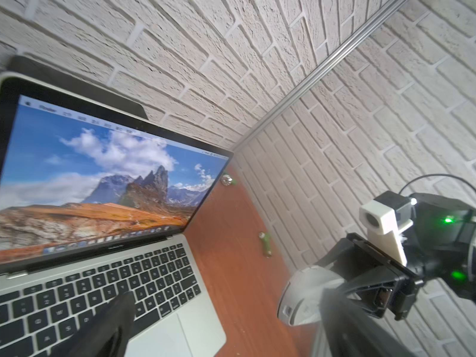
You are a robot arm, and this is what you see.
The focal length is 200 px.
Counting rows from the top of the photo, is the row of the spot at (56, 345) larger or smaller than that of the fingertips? larger
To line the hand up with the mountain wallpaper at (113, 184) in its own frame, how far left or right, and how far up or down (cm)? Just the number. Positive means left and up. +14.0, -2.1
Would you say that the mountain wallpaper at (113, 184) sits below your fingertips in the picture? no
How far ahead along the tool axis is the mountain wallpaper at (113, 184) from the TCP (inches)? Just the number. 6.1
